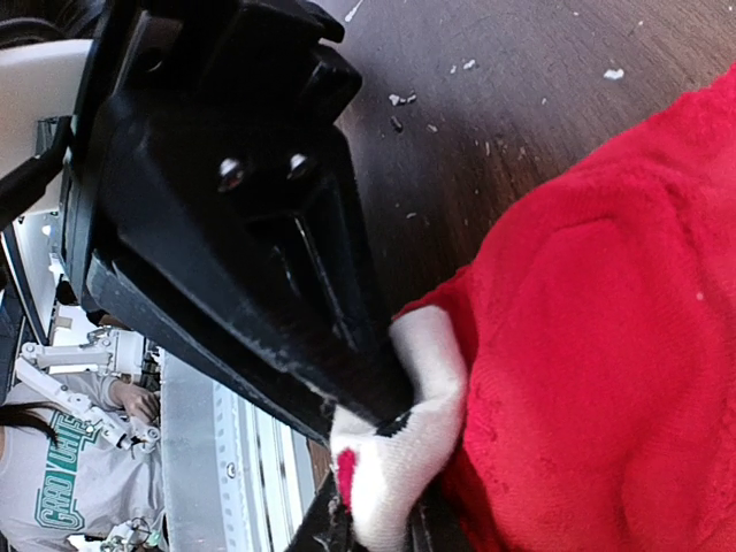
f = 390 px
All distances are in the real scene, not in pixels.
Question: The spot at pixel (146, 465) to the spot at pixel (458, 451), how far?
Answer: approx 962 millimeters

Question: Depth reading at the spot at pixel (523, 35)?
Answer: The spot at pixel (523, 35) sits about 88 millimeters away.

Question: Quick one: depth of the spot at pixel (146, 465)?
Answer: Somewhere near 741 millimeters.

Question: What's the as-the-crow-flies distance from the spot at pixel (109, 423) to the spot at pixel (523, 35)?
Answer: Looks like 1018 millimeters.

